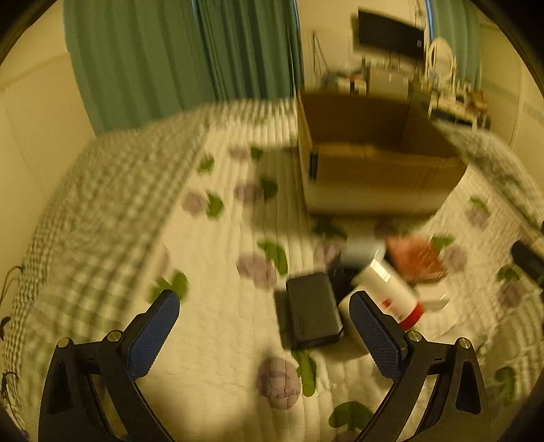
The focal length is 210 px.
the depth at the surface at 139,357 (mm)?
61
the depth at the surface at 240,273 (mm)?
207
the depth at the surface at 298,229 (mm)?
264
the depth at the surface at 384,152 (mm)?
330
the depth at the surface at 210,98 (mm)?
1708
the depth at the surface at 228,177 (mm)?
307
